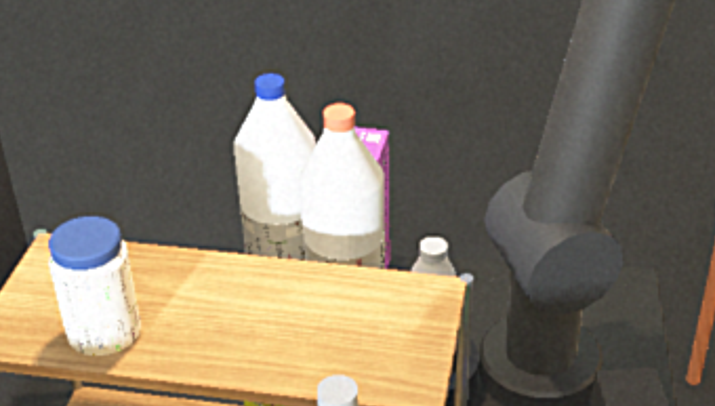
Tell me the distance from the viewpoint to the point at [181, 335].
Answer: 102.0 centimeters.
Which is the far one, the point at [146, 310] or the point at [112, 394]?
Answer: The point at [112, 394].
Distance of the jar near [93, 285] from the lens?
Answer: 94.8 centimeters.
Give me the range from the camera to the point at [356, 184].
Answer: 116.5 centimeters.
